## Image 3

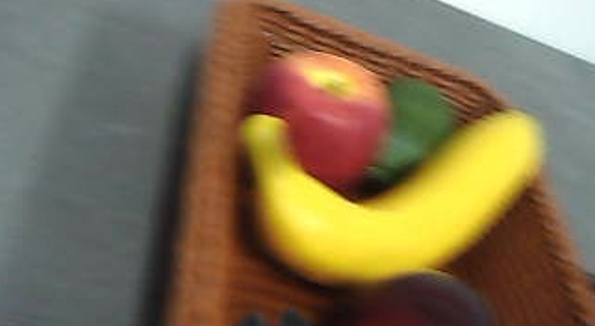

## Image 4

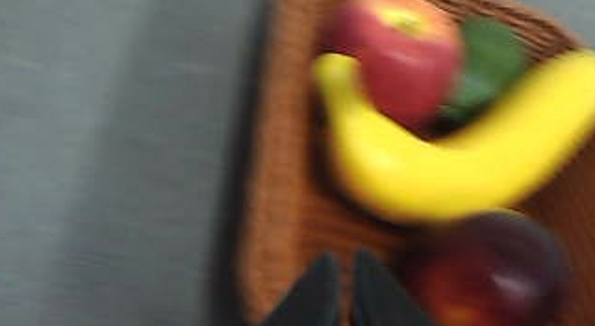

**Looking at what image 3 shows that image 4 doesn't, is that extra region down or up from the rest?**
up

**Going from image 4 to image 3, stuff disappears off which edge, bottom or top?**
bottom

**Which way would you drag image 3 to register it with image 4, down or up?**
up

